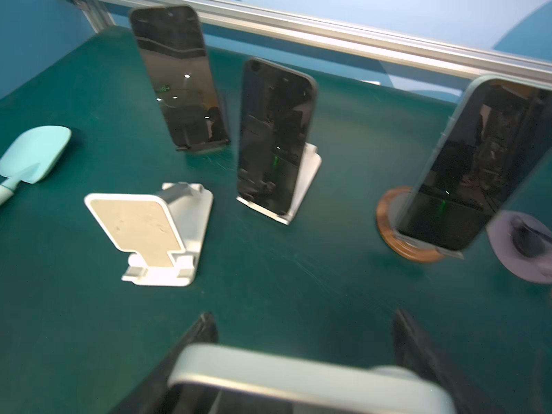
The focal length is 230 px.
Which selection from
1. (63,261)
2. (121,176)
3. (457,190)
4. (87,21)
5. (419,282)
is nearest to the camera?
(457,190)

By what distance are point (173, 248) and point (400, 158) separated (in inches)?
12.42

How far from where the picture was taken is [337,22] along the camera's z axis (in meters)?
0.344

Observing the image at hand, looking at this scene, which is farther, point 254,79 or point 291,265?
point 291,265

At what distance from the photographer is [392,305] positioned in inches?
9.47

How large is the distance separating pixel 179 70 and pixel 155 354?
28.4cm

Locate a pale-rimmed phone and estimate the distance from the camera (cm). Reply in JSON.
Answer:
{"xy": [288, 361], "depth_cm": 5.9}

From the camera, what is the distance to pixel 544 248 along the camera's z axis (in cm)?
24.8

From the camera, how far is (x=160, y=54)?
0.268m

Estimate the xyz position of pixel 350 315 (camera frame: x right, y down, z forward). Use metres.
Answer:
(0.078, 0.104, 0.240)

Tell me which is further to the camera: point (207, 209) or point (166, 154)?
point (166, 154)

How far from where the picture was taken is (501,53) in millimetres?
294

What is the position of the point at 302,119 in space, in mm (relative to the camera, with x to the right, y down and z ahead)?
(24, -73, 200)

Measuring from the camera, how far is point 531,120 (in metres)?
0.139

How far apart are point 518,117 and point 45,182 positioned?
514 mm

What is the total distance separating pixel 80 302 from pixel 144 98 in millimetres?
304

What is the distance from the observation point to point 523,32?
11.26 inches

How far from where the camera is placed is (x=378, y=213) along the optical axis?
280mm
